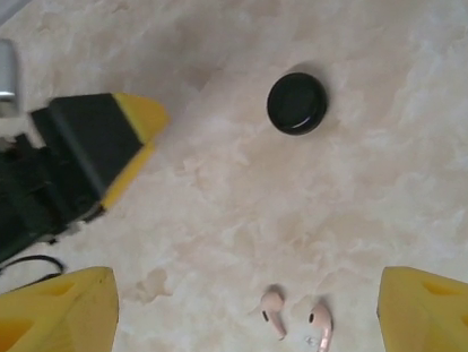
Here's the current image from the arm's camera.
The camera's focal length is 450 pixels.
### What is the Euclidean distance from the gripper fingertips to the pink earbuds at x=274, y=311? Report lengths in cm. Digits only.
26.0

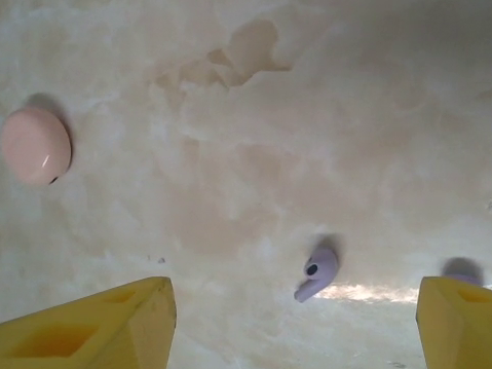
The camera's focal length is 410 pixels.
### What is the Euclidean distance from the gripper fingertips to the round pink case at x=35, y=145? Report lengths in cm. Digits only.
21.5

